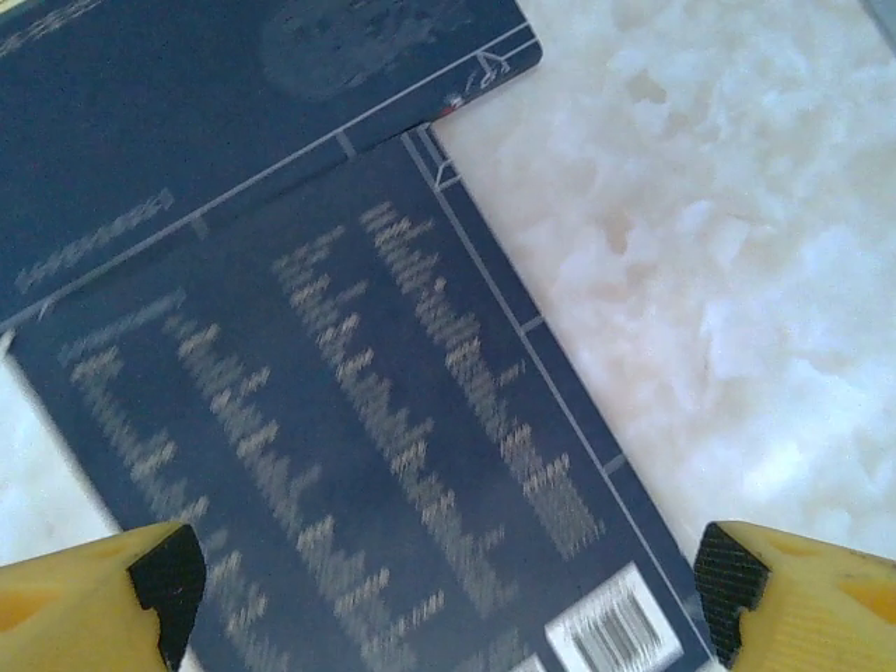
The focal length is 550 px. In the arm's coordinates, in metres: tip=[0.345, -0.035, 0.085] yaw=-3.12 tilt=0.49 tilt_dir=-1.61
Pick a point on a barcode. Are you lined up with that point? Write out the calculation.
Barcode: pixel (616, 637)
Spot straight below the gripper: (442, 475)
Gap right in the picture ≈ 0.052 m
Gap up in the picture ≈ -0.050 m
Picture right, in the arm's axes = (cos(yaw), sin(yaw)) = (cos(-3.12), sin(-3.12)) = (-1.000, -0.022)
Picture up, in the arm's axes = (-sin(yaw), cos(yaw)) = (0.022, -1.000)
Move = gap right × picture right + gap up × picture up = 0.052 × (-1.000, -0.022) + (-0.050) × (0.022, -1.000) = (-0.053, 0.049) m
Target = tip + move = (0.345, -0.035) + (-0.053, 0.049) = (0.292, 0.014) m
Distance to move = √((-0.053)² + 0.049²) = 0.072 m
Lined up (within 0.02 m)? 0.072 ≥ 0.02, so no
